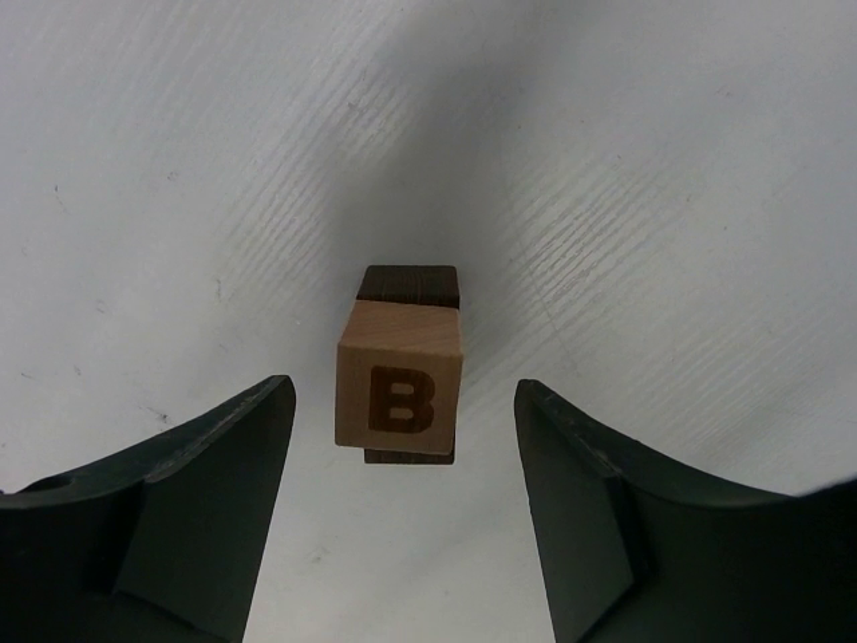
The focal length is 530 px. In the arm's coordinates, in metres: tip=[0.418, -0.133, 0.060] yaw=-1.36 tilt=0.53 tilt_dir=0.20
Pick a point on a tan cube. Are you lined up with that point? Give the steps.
Tan cube: at (399, 355)
Spot straight below the gripper: (403, 389)
Gap right in the image: about 0.000 m
Gap up in the image: about 0.019 m
Image right, in the arm's axes = (cos(yaw), sin(yaw)) = (cos(-1.36), sin(-1.36)) = (0.209, -0.978)
Image up, in the arm's axes = (-sin(yaw), cos(yaw)) = (0.978, 0.209)
Move = gap right * image right + gap up * image up = 0.000 * (0.209, -0.978) + 0.019 * (0.978, 0.209) = (0.019, 0.004) m
Target = tip + move = (0.418, -0.133) + (0.019, 0.004) = (0.437, -0.129) m
Distance to move = sqrt(0.019^2 + 0.004^2) = 0.019 m
Lined up (within 0.02 m)? 0.019 < 0.02, so yes
